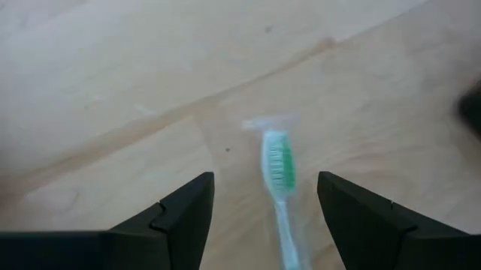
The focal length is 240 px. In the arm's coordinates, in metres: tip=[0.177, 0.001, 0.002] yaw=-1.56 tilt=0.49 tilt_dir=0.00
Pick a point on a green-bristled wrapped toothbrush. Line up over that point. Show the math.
Green-bristled wrapped toothbrush: pixel (278, 169)
Where the gripper would land: (261, 178)
Error right in the image: about 0.008 m
Error up in the image: about 0.005 m
Image right, in the arm's axes = (cos(yaw), sin(yaw)) = (cos(-1.56), sin(-1.56)) = (0.011, -1.000)
Image up, in the arm's axes = (-sin(yaw), cos(yaw)) = (1.000, 0.011)
Move = error right * image right + error up * image up = 0.008 * (0.011, -1.000) + 0.005 * (1.000, 0.011) = (0.005, -0.008) m
Target = tip + move = (0.177, 0.001) + (0.005, -0.008) = (0.182, -0.007) m
Length of the move = sqrt(0.005^2 + (-0.008)^2) = 0.009 m
Lined up before moving (within 0.02 m)? 0.009 < 0.02, so yes
